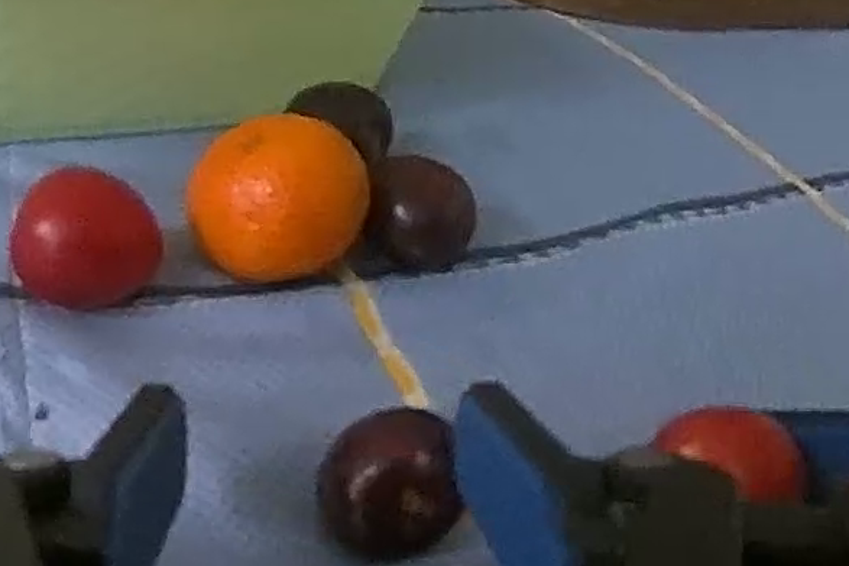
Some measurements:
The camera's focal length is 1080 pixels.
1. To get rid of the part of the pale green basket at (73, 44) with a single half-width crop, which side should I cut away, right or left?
Left
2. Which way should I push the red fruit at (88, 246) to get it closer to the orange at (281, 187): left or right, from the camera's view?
Right
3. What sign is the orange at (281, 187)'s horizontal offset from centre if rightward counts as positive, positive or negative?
Negative
